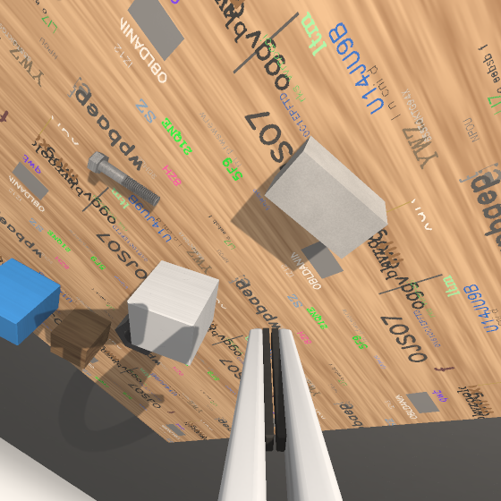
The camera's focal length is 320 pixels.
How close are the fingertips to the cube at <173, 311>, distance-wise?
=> 11.5 cm
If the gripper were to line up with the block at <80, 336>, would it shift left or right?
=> left
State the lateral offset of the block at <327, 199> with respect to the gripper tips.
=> right 3.0 cm
